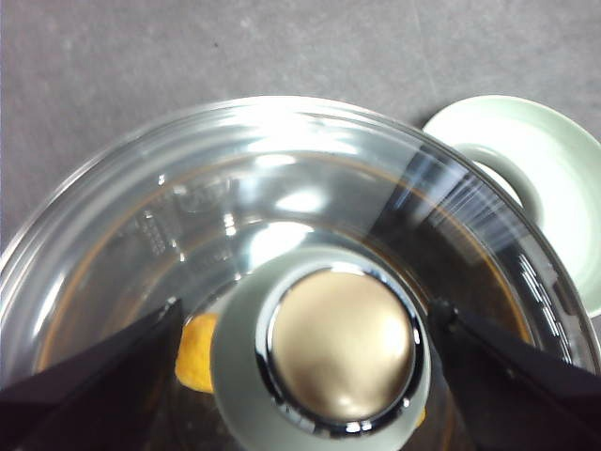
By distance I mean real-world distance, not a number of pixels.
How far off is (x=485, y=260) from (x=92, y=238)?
181 millimetres

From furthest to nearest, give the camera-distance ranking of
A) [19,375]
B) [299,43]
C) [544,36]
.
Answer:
[544,36]
[299,43]
[19,375]

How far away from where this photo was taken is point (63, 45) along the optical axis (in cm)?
36.3

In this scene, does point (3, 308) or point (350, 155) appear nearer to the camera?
point (3, 308)

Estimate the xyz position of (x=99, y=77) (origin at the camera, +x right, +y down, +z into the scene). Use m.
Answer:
(-0.173, -0.124, 0.356)

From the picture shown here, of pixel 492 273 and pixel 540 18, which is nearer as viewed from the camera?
pixel 492 273

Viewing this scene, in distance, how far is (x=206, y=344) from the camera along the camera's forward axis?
196 millimetres

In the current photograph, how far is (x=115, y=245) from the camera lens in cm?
19.6

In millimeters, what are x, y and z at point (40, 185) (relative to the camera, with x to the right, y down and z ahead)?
(-196, -30, 315)

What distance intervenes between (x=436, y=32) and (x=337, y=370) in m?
0.418

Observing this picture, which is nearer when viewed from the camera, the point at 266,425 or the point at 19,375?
the point at 266,425

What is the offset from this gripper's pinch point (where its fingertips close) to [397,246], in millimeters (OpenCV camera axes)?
(48, -16, 93)

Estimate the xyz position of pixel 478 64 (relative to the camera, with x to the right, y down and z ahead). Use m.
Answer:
(0.171, -0.162, 0.428)

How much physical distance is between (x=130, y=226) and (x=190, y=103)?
19.2 cm

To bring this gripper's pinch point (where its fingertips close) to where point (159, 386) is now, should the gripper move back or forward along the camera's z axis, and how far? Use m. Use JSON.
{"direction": "back", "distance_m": 0.018}

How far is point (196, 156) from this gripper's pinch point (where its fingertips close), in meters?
0.105

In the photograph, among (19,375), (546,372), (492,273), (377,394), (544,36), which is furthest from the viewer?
(544,36)

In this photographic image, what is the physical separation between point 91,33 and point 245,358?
14.37 inches

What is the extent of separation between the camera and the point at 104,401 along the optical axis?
0.090 m

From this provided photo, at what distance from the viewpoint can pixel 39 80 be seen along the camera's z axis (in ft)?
1.140

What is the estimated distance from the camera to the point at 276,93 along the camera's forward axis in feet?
1.240

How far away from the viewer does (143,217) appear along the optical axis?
20.1 centimetres

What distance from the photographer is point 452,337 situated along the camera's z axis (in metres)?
0.118

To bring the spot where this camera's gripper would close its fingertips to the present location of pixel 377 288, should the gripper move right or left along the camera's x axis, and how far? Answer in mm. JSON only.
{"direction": "right", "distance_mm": 20}

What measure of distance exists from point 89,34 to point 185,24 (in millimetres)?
82

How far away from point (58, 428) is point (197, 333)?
0.126m

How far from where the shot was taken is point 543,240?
194 mm
